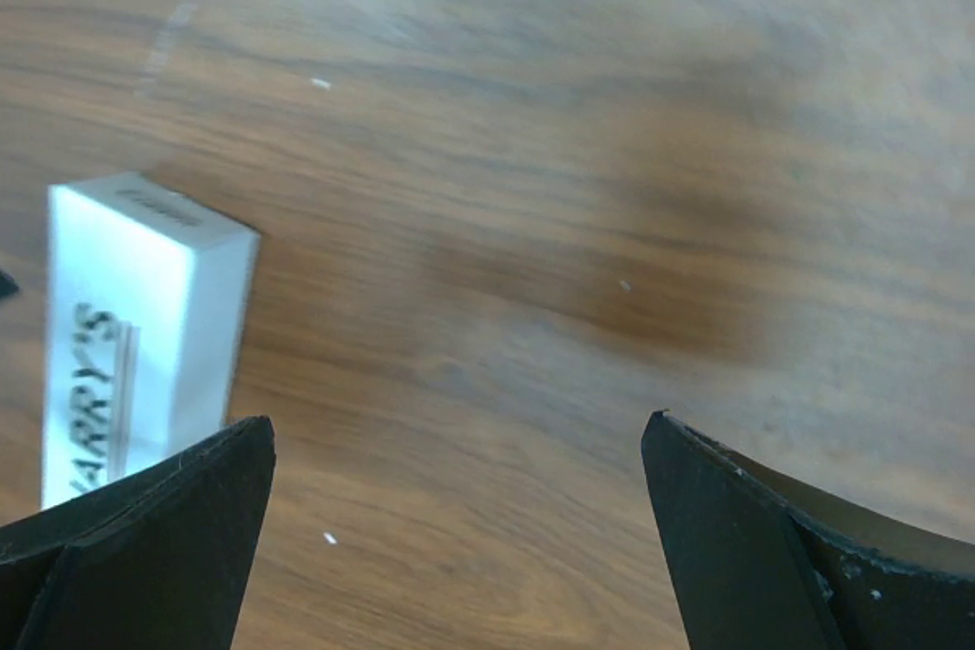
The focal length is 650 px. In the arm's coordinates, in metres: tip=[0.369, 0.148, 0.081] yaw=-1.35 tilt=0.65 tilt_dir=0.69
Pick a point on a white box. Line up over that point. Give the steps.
White box: pixel (150, 269)
Spot straight below the gripper: (525, 348)
Gap right in the picture ≈ -0.113 m
Gap up in the picture ≈ 0.025 m
Picture right, in the arm's axes = (cos(yaw), sin(yaw)) = (cos(-1.35), sin(-1.35)) = (0.219, -0.976)
Picture up, in the arm's axes = (-sin(yaw), cos(yaw)) = (0.976, 0.219)
Move = gap right × picture right + gap up × picture up = -0.113 × (0.219, -0.976) + 0.025 × (0.976, 0.219) = (0.000, 0.116) m
New position = tip + move = (0.369, 0.148) + (0.000, 0.116) = (0.369, 0.264) m
Length of the move = √(0.000² + 0.116²) = 0.116 m
Already lined up (within 0.02 m)? 0.116 ≥ 0.02, so no
